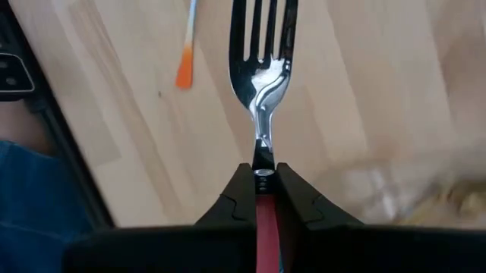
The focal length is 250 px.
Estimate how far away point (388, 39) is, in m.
0.255
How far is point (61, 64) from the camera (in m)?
0.282
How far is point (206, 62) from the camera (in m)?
0.271
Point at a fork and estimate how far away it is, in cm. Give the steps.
Location: (259, 75)
Opposite edges: (231, 85), (285, 90)
Span in the image = sqrt((285 - 231)**2 + (90 - 85)**2) = 54 px
True span ~ 2.3 cm
Depth = focal length * true span / span in the image = 250 * 2.3 / 54 = 10.6 cm
